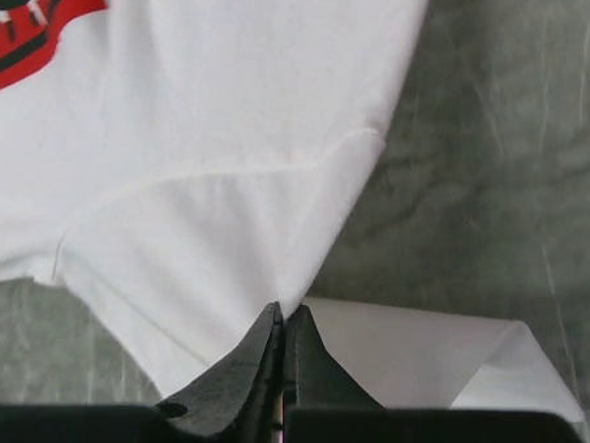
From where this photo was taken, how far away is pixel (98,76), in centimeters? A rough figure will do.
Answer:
Around 25 cm
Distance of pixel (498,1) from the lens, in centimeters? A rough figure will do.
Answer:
Around 16 cm
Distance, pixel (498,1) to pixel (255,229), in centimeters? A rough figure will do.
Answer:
Around 12 cm
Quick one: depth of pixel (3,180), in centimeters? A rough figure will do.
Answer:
Around 31 cm
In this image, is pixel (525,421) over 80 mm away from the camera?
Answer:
No
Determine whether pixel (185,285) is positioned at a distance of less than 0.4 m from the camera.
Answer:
Yes
